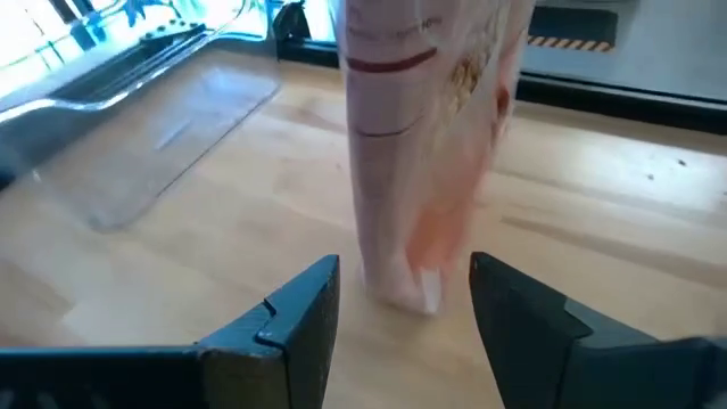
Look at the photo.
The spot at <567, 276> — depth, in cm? ~21.1 cm.
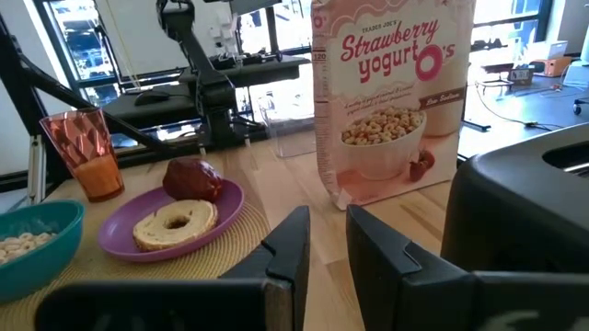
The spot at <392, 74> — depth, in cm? ~36.5 cm.
